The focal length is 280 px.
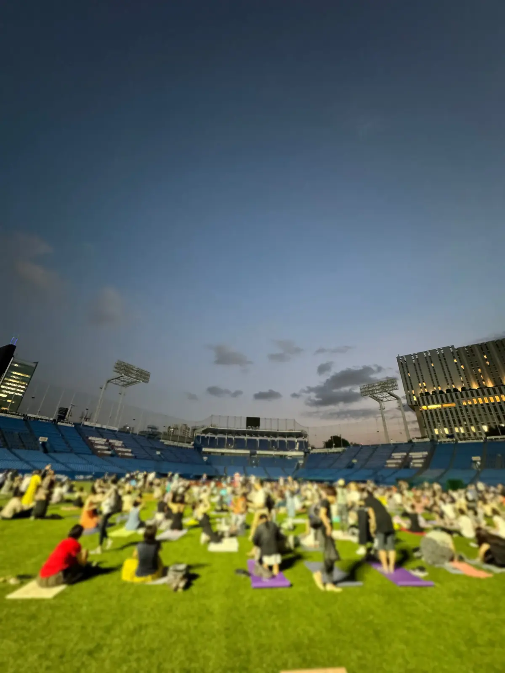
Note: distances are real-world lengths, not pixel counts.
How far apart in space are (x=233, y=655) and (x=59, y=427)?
177 ft

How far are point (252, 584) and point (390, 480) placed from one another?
156 feet

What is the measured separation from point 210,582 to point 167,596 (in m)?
1.32

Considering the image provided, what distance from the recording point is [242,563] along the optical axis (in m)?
8.55

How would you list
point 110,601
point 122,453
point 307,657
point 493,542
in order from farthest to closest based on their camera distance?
point 122,453
point 493,542
point 110,601
point 307,657

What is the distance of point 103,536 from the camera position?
9359 millimetres

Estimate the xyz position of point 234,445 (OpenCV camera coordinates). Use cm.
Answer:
(-523, 3108, 7962)

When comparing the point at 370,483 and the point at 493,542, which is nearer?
the point at 493,542

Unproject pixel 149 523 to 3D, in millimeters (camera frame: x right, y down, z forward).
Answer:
(-4139, 7476, 11164)

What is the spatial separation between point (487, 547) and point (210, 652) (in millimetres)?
8920

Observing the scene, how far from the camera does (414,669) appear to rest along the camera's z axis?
4336 millimetres

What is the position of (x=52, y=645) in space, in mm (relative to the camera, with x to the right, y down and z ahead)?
(-3165, 4907, 4418)

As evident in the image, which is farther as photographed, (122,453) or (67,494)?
(122,453)

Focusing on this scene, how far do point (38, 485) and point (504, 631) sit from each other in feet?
64.7

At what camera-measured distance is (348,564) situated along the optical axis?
8367 mm

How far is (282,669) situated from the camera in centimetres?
420

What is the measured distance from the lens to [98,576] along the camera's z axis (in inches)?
277

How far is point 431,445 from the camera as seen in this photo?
52.7 m

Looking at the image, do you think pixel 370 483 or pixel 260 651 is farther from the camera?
pixel 370 483

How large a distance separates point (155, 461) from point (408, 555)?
49.8 m

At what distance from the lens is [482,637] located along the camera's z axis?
5.06 metres

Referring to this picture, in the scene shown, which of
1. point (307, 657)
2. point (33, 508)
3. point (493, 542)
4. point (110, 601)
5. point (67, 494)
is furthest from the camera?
point (67, 494)

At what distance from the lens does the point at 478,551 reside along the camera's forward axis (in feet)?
31.2
